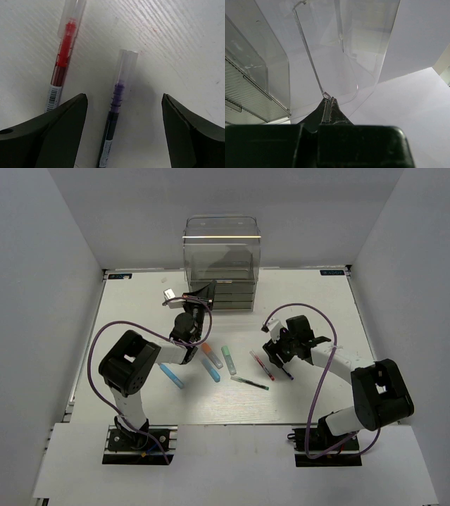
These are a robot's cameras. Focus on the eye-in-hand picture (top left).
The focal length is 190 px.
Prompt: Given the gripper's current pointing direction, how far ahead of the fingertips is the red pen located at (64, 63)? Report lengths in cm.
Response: The red pen located at (64, 63): 2.8 cm.

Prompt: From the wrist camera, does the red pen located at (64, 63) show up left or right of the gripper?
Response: Pretty sure it's left.

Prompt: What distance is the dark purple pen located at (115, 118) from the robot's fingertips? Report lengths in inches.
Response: That's about 1.2 in.

